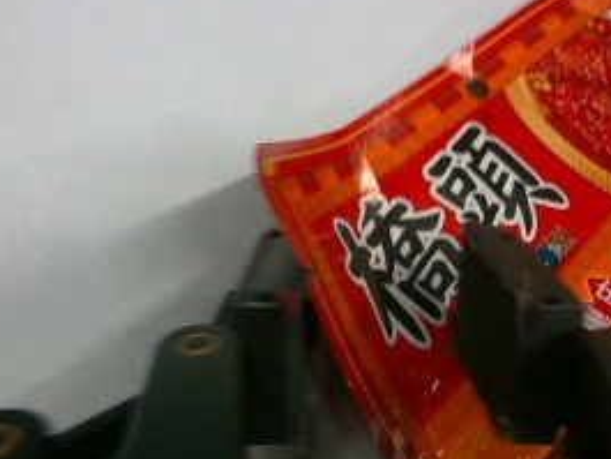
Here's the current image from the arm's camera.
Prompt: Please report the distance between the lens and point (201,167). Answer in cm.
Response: 12.5 centimetres

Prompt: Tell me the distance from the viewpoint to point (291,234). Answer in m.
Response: 0.095 metres

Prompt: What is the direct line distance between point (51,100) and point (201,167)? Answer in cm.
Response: 4.0 centimetres

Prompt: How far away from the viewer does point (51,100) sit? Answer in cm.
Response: 12.8 centimetres

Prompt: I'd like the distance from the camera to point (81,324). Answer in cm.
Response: 10.2 centimetres

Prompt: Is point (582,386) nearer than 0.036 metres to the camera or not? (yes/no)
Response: no

